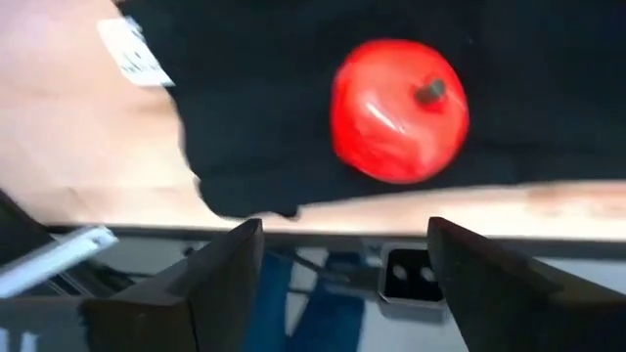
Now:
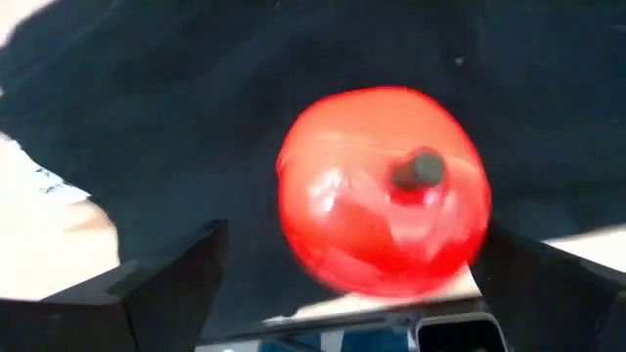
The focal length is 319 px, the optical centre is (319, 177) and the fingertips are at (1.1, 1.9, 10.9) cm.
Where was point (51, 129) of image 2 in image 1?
[171, 15]
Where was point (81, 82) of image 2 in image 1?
out of view
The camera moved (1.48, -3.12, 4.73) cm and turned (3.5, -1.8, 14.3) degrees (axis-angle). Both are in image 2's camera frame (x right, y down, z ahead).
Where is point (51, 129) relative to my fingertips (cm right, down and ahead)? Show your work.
In image 1: (171, 15)
Lens distortion: small
With the camera's turn undone = (171, 15) rotated by (-3.5, 1.8, -14.3) degrees = (155, 79)
Parallax in x = 155 - 51 = 104 px
Pixels from centre = 155 - 319 = -164 px
Depth = (focal length * move right - pixels from centre * move ahead) / parallax = (319 * 1.48 - (-164) * 4.73) / 104 = (472.12 - (-775.72)) / 104 = 1247.84 / 104 = 12.0 cm
Right of the camera = (x - centre x) * depth / focal length = (51 - 319) * 12.0 / 319 = -10.1 cm
Down from the camera = (y - centre y) * depth / focal length = (129 - 177) * 12.0 / 319 = -1.8 cm
From the fingertips = (right, down, depth) - fingertips = (-10.1, -1.8, 12.0) - (1.1, 1.9, 10.9) = (-11.2, -3.7, 1.1) cm
Between the fingers? no
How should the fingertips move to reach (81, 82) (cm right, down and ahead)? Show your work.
In image 1: out of view, so can't triangulate
Depth by eye ~ 10.9 cm
Right of the camera = (x - centre x) * depth / focal length = (81 - 319) * 10.9 / 319 = -8.1 cm
Down from the camera = (y - centre y) * depth / focal length = (82 - 177) * 10.9 / 319 = -3.2 cm
From the fingertips = (right, down, depth) - fingertips = (-8.1, -3.2, 10.9) - (1.1, 1.9, 10.9) = (-9.2, -5.1, 0.0) cm
Between the fingers? no
